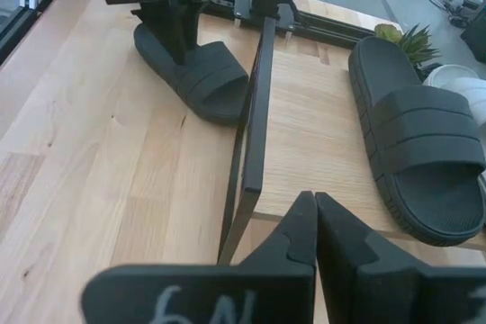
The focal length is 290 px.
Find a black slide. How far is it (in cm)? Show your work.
Pixel: (425, 152)
Edge pixels: (367, 152), (475, 125)
Size in the image = sqrt((475 - 367)**2 + (152 - 125)**2) = 111 px
True size ~ 8.8 cm
Distance = focal length * true size / size in the image = 290 * 8.8 / 111 = 23.0 cm
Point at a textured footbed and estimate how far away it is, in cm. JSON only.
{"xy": [430, 193], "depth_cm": 22.8}
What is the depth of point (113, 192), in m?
0.32
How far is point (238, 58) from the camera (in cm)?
52.3
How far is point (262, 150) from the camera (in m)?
0.19
